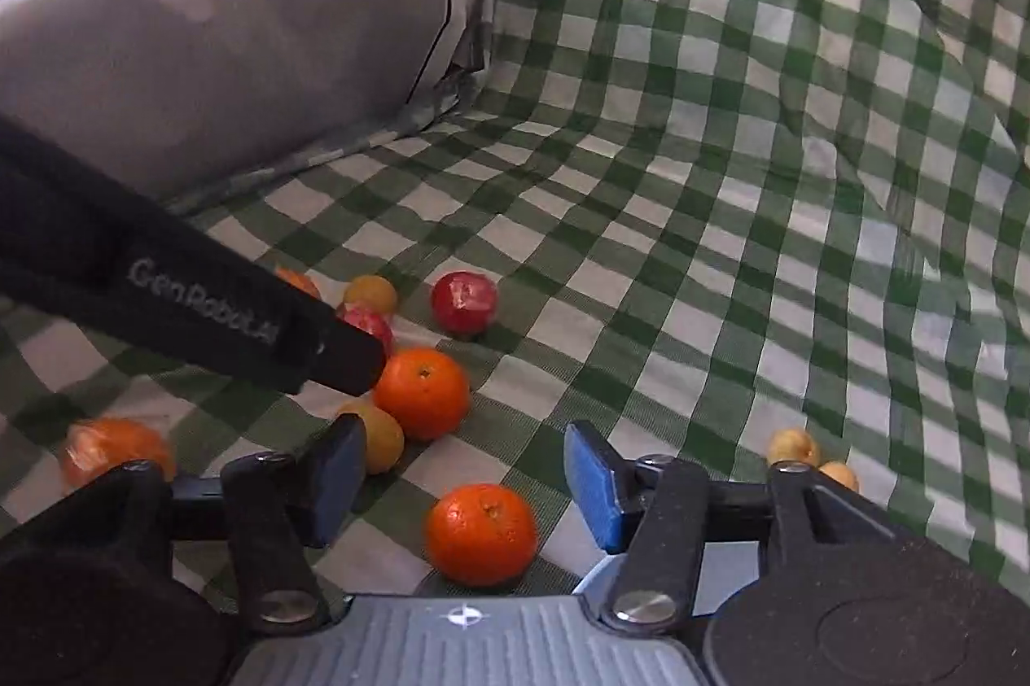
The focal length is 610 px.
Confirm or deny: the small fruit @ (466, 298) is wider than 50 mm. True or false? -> false
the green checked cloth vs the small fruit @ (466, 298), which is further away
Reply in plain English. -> Between the green checked cloth and the small fruit @ (466, 298), the one lying at greater depth is the green checked cloth.
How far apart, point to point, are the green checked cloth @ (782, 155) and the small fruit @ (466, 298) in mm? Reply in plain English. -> The distance separating the green checked cloth @ (782, 155) and the small fruit @ (466, 298) is roughly 323 mm.
